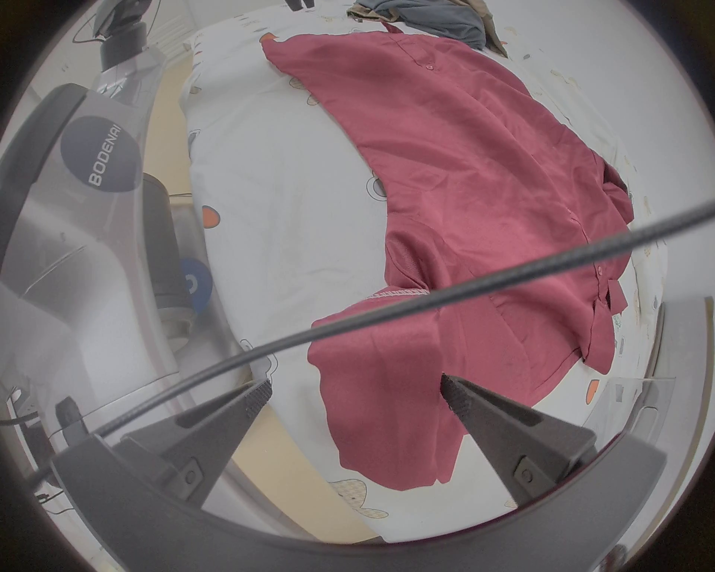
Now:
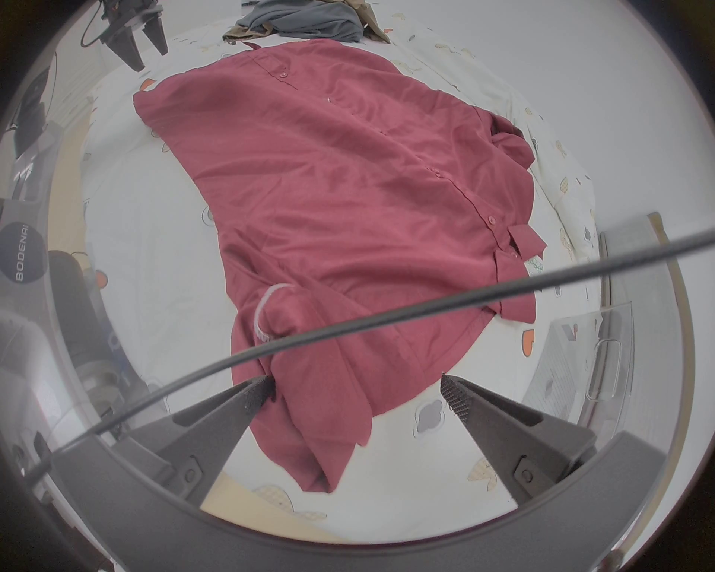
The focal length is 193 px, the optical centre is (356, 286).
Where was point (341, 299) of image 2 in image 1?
[494, 312]
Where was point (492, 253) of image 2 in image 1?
[593, 301]
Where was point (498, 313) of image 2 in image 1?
[583, 357]
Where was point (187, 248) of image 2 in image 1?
[342, 215]
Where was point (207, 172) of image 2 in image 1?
[371, 142]
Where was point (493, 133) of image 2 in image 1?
[604, 181]
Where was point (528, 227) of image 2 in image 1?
[618, 283]
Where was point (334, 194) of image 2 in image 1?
[496, 208]
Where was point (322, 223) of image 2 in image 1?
[489, 234]
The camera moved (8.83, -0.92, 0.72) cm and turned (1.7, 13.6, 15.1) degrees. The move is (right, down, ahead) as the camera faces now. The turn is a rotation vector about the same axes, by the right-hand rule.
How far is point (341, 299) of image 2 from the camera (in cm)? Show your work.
Match in image 1: (494, 312)
Lens distortion: too large to triangulate
Depth by eye ≈ 14.6 cm
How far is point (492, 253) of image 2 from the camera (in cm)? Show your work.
Match in image 1: (593, 301)
Lens distortion: too large to triangulate
Depth by eye ≈ 19.8 cm
